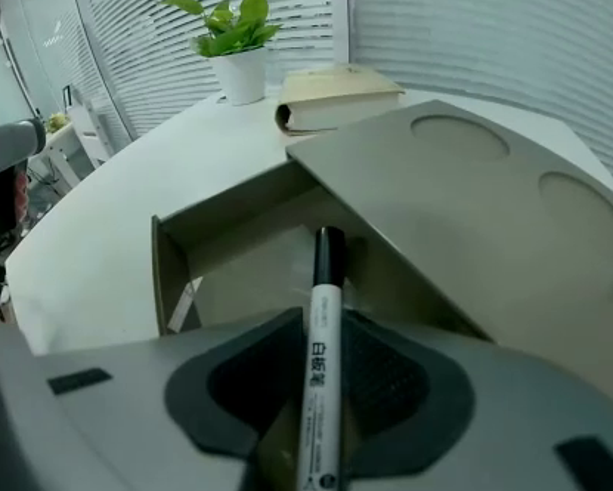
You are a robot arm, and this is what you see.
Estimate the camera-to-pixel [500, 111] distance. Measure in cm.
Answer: 25.9 cm.
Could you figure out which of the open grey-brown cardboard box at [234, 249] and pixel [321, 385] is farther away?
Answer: The open grey-brown cardboard box at [234, 249].
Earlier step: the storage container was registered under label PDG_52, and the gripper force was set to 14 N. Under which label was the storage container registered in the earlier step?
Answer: The storage container was registered under the label PDG_52.
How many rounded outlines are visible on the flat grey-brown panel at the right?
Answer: Two rounded outlines are visible on the panel.
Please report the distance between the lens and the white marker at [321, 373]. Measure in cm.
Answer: 10.6 cm.
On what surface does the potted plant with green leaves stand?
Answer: The potted plant stands on a white tabletop.
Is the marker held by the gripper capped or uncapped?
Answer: It is capped.
